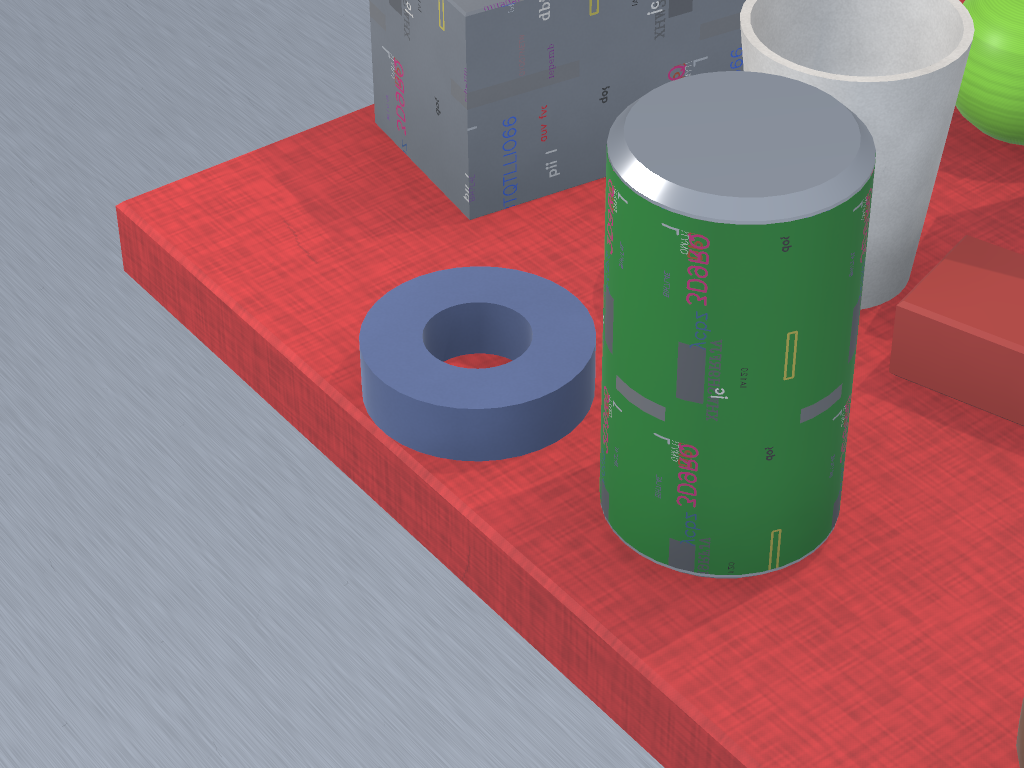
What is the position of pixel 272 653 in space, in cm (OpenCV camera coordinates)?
(-17.9, 20.2, 180.3)

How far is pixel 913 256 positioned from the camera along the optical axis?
741 mm

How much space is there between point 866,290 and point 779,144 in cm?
15.6

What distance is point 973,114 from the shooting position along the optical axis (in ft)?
2.609

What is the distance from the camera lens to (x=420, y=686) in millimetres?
1775

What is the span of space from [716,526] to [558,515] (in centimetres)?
5.5

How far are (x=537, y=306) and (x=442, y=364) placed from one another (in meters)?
0.039

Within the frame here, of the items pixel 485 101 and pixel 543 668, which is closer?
pixel 485 101

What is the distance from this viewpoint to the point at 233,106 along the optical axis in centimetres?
241.4

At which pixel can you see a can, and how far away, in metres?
(731, 319), 0.586 metres

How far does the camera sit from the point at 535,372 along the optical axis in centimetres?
68.4

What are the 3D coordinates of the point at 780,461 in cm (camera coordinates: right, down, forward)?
(6.9, 2.0, 61.6)

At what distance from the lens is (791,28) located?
732 millimetres

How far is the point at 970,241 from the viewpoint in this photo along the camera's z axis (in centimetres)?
71.9

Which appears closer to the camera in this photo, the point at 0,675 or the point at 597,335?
the point at 597,335

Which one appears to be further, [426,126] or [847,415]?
[426,126]

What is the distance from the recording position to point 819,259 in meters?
0.581

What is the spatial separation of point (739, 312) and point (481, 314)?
144 millimetres
